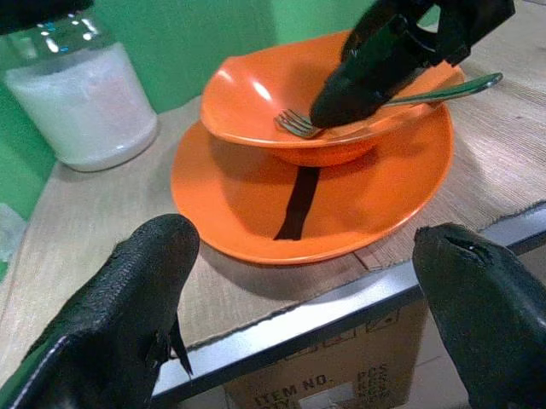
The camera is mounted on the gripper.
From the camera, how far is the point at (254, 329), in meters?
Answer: 0.187
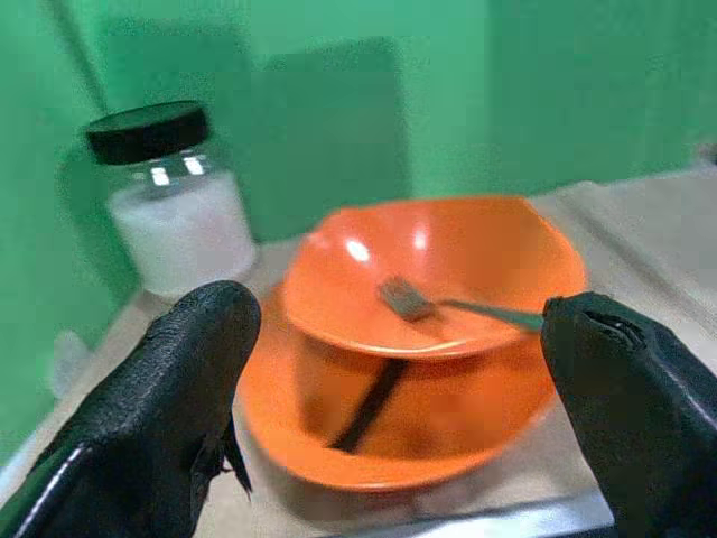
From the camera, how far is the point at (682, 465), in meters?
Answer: 0.061
